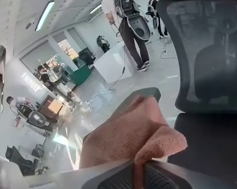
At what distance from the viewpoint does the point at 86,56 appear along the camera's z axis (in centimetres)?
518.7

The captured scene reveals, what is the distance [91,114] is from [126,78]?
3.518ft

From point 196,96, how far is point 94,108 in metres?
1.917

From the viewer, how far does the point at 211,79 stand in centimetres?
26.0

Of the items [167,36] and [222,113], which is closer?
[222,113]

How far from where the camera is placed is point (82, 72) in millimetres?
4439

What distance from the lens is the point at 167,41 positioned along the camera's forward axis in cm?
272.2

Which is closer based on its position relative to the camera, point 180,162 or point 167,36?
point 180,162

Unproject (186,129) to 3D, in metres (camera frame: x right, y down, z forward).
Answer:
(0.300, 0.148, 0.308)

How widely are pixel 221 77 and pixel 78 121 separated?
237.5 cm

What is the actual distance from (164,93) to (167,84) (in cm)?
21.1

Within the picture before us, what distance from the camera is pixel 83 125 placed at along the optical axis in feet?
5.895

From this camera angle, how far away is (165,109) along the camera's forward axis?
96.5cm

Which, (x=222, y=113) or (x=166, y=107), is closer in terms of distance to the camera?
(x=222, y=113)

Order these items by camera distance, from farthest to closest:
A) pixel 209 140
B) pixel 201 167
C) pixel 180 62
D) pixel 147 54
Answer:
1. pixel 147 54
2. pixel 180 62
3. pixel 209 140
4. pixel 201 167

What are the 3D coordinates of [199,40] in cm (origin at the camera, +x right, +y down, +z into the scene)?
(30.3, -24.6, 26.2)

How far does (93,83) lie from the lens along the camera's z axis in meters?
3.247

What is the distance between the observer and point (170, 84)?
3.975 ft

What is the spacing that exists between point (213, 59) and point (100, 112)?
174.7 cm

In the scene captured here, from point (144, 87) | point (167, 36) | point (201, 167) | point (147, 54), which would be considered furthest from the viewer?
point (167, 36)

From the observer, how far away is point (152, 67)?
186.9 cm

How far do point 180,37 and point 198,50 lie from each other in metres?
0.092

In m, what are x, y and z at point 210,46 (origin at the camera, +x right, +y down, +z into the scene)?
(0.340, -0.220, 0.239)
